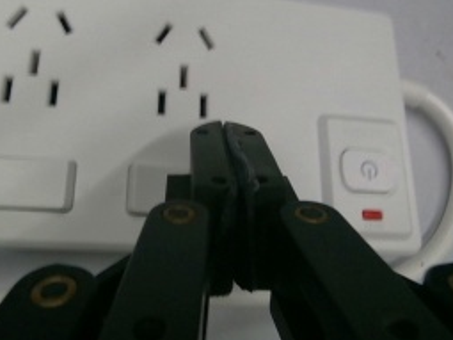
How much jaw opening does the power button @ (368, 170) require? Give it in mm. 12 millimetres
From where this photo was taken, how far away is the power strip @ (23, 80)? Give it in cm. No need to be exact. 11 centimetres
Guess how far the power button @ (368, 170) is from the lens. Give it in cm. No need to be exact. 12 centimetres
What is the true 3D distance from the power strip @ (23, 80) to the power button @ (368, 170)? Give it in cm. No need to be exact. 11 centimetres
